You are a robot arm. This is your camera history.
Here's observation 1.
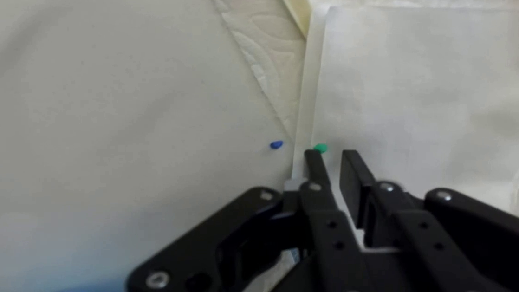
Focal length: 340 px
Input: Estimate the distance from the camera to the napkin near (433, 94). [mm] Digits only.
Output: 172
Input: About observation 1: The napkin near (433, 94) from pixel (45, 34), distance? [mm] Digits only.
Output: 190
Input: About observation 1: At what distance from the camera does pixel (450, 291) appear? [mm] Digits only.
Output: 72
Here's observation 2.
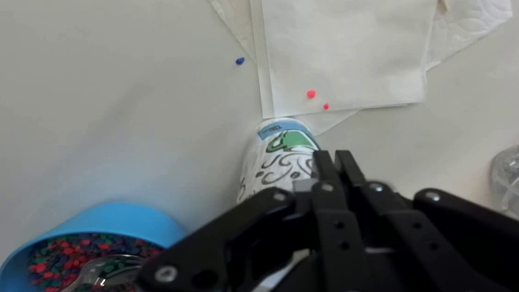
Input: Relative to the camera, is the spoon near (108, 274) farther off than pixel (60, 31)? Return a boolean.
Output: true
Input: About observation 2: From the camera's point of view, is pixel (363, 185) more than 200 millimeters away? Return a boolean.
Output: false
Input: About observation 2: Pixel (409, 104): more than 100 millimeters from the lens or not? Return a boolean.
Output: true
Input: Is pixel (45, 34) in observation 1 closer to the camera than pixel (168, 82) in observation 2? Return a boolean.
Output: true
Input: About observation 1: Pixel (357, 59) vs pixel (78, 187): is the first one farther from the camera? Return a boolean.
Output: false
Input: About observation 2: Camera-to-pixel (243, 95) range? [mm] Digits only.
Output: 275
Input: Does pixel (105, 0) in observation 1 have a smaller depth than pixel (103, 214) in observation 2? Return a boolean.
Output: true
